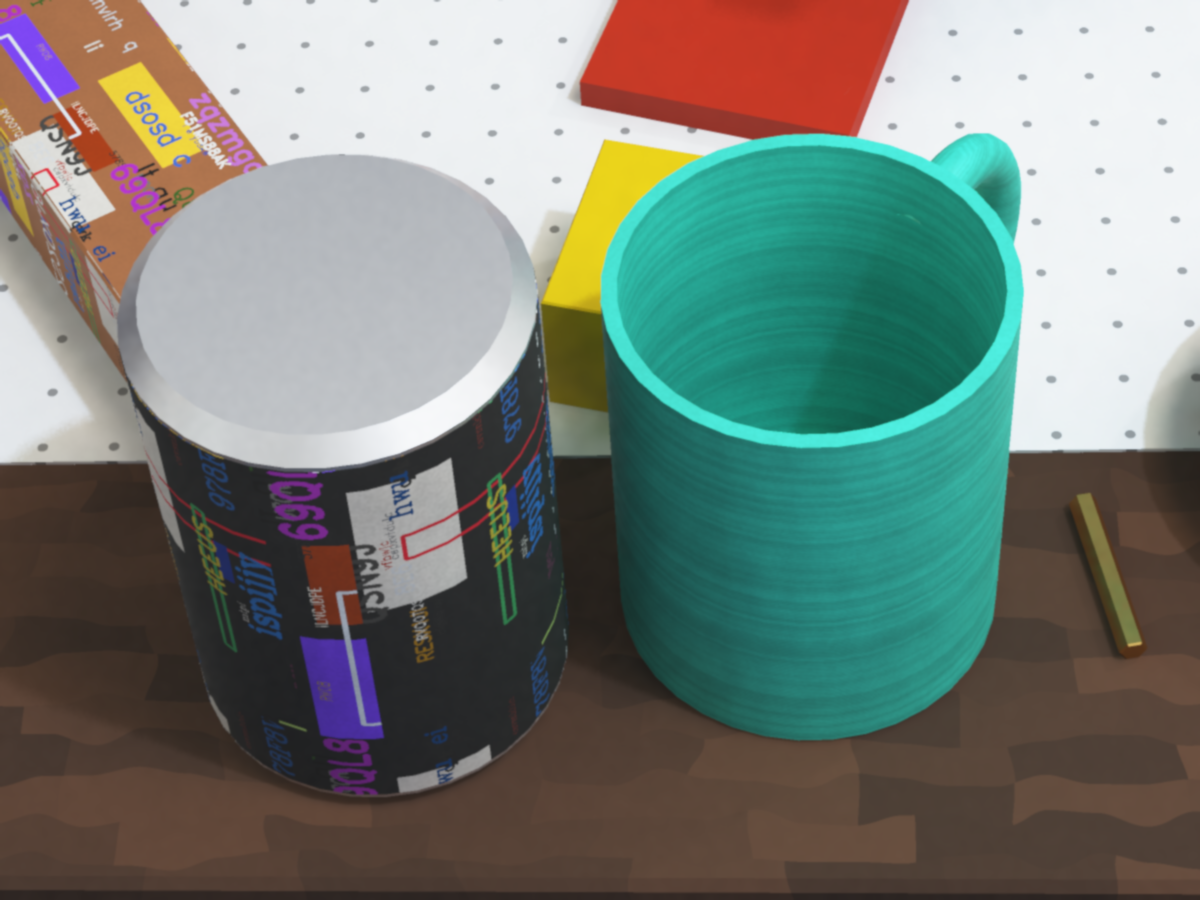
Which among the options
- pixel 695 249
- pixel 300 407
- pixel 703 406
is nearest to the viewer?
pixel 300 407

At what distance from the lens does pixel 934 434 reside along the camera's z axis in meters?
0.530

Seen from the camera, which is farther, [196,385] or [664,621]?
[664,621]

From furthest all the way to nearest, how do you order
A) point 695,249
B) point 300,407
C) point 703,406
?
point 703,406
point 695,249
point 300,407

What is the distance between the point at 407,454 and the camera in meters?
0.510

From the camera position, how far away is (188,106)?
66.3 cm

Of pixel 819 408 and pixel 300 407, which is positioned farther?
pixel 819 408

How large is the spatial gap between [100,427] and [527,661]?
0.421 feet

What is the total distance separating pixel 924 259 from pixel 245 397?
14.3 cm

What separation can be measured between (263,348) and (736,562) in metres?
0.097

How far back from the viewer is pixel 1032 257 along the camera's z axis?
2.205 feet

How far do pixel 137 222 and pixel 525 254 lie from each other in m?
0.136

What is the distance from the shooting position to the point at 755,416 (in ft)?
2.066

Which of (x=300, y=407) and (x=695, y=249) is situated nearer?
(x=300, y=407)

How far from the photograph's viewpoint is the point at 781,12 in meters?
0.715

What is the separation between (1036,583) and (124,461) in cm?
19.5

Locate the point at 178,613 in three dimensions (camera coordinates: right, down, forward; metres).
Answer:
(-0.087, 0.034, 0.622)

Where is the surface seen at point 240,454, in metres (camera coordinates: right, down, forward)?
(-0.061, 0.001, 0.510)

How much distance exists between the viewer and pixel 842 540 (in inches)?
21.44

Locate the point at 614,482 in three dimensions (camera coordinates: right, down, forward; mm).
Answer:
(3, 6, 584)

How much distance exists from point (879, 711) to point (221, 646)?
0.128 m

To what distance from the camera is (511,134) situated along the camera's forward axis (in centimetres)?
70.4

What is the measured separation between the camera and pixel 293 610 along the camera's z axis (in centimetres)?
54.1
